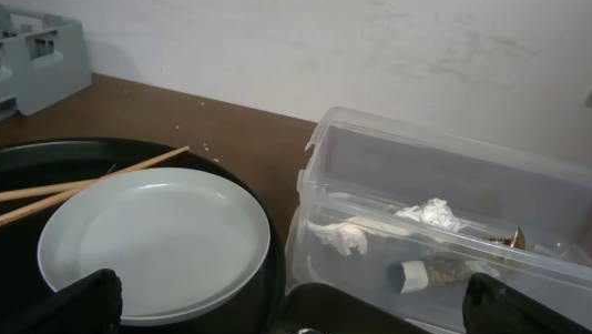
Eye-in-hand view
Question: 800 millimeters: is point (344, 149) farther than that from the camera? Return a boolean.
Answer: false

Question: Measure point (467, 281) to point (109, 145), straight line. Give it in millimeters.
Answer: around 391 millimeters

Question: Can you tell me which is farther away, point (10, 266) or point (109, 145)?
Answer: point (109, 145)

